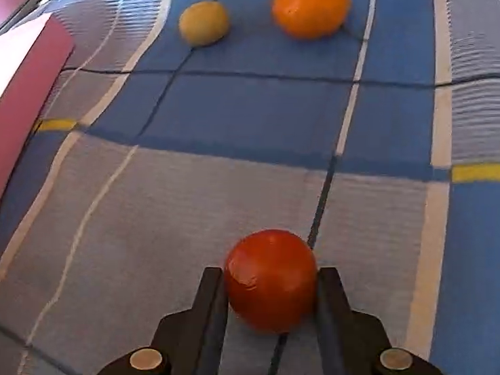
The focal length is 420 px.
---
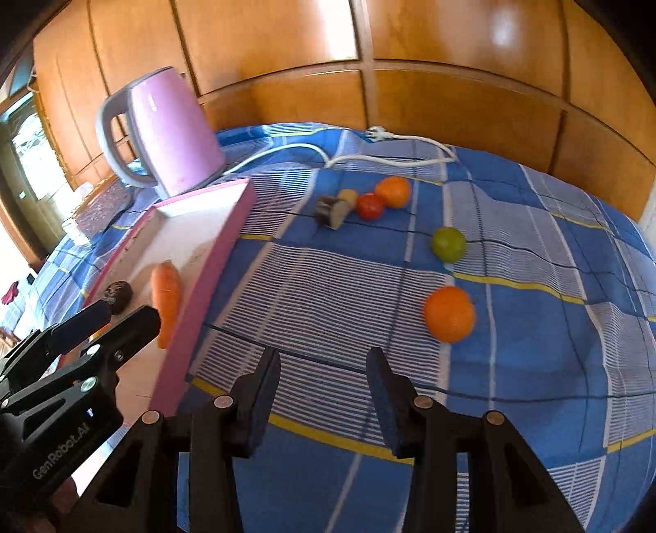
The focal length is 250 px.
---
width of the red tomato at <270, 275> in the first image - 26 mm
